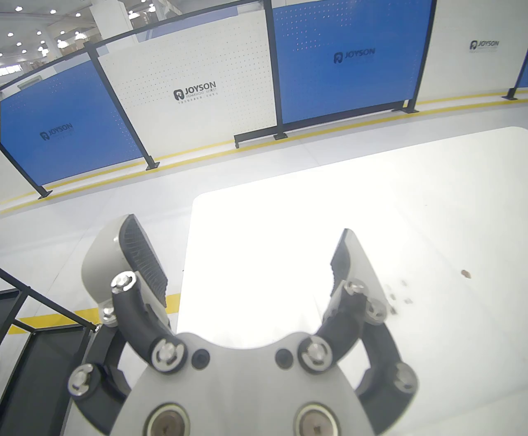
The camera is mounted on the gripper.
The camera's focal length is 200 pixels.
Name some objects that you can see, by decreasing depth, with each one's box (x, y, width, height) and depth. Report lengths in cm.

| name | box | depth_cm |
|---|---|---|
| blue partition panel | [0, 61, 141, 124] | 179.7 |
| white partition panel | [99, 4, 177, 153] | 172.3 |
| blue partition panel | [273, 0, 158, 123] | 166.9 |

